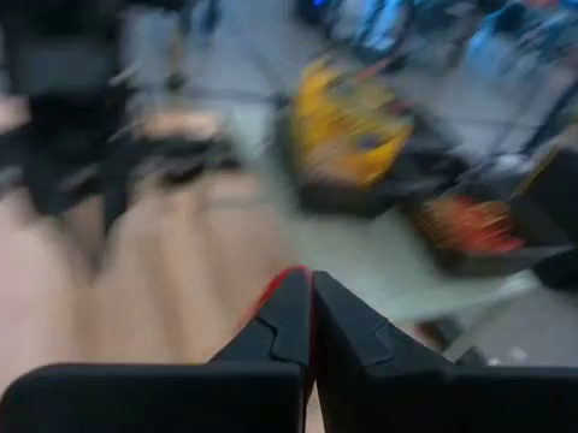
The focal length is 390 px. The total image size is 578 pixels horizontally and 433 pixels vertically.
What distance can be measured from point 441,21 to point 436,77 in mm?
600

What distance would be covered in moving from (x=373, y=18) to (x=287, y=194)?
15.249ft

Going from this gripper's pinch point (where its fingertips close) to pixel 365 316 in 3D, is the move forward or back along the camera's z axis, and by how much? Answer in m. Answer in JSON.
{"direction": "back", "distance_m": 0.033}

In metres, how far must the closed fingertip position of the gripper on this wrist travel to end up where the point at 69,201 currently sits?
0.198

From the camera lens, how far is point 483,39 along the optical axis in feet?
14.686

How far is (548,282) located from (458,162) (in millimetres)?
2155

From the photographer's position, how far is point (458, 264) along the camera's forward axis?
13.06 inches

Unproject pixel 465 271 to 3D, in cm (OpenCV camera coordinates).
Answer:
(15.2, 4.8, 34.1)

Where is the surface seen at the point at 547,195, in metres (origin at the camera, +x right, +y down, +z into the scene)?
(1.427, -0.116, 2.190)

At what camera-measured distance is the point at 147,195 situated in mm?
530

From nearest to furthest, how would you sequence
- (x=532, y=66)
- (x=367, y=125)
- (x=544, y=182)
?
(x=367, y=125) → (x=544, y=182) → (x=532, y=66)

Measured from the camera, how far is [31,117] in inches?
9.39

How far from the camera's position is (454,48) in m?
4.549

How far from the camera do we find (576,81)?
291.2cm

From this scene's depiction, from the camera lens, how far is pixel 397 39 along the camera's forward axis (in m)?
4.393

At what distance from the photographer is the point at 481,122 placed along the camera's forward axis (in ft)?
12.829

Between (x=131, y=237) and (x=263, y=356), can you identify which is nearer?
(x=263, y=356)

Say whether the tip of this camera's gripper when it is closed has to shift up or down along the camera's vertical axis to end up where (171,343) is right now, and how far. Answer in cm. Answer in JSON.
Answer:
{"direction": "down", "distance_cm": 10.8}

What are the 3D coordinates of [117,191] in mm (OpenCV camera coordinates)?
(-115, -16, 256)

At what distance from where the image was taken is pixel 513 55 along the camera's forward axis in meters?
4.452

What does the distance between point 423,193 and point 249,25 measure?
4.382 meters

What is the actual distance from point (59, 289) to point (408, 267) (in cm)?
34.4

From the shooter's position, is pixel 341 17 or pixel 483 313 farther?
pixel 341 17

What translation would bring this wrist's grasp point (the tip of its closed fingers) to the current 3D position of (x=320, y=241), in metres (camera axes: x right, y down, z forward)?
(0.020, 0.002, 0.226)

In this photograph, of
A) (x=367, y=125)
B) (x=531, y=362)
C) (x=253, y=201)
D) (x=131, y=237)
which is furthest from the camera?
(x=531, y=362)

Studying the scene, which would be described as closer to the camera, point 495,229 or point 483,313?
point 495,229

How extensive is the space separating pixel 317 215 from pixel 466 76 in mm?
5420
